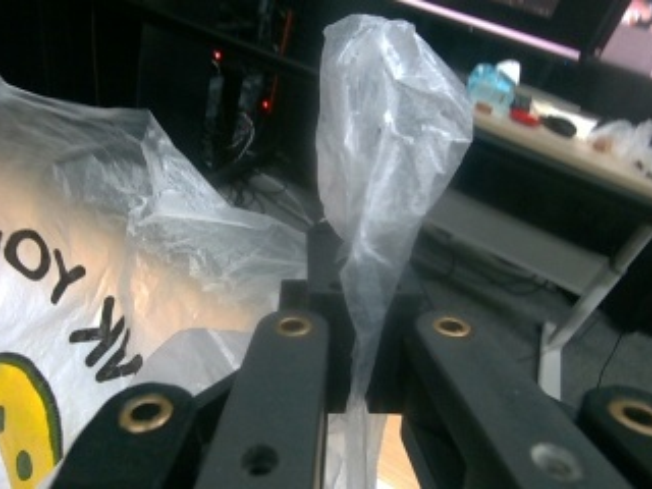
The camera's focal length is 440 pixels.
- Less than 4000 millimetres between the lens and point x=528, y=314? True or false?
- true
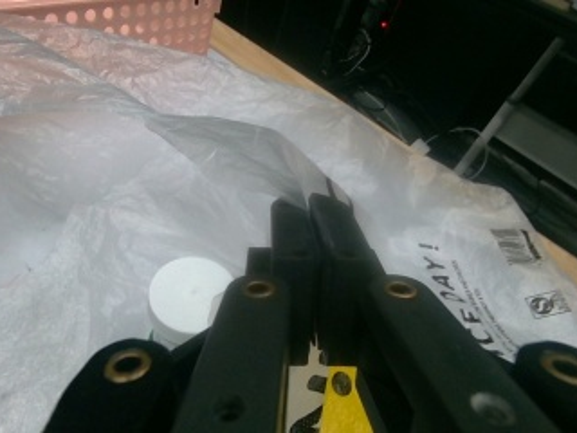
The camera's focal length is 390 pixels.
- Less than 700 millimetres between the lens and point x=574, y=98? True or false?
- false
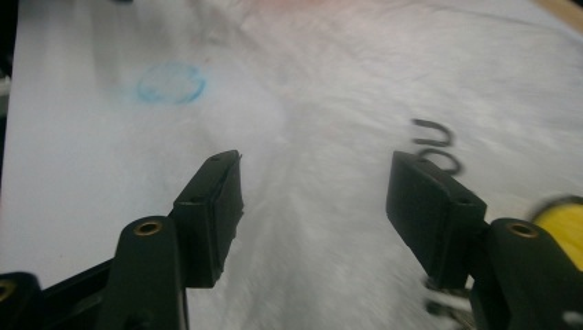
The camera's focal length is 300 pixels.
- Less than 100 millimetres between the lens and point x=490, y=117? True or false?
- false
